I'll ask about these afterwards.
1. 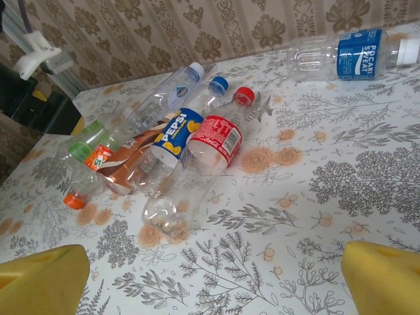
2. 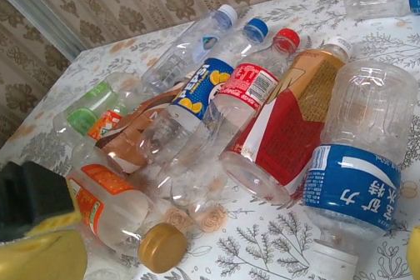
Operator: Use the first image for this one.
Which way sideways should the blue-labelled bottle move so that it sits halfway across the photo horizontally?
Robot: Left.
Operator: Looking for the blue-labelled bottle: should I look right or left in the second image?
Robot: Right.
